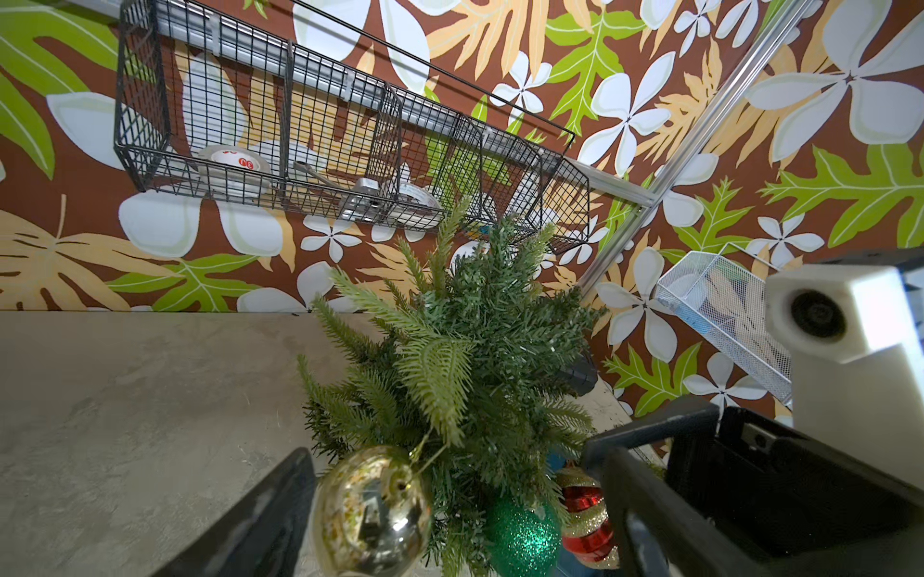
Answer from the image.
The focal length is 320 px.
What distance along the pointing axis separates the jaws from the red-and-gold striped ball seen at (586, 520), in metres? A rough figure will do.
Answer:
0.08 metres.
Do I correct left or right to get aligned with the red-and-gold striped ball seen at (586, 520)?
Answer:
Right.
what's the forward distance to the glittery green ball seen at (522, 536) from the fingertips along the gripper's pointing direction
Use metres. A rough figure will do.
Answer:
0.06 metres.
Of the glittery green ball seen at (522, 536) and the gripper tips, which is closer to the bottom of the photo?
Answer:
The glittery green ball seen at (522, 536).
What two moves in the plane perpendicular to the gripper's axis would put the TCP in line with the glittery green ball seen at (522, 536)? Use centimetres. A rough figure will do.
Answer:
4 centimetres to the right, 15 centimetres down.
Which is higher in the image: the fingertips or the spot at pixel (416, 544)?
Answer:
The fingertips.
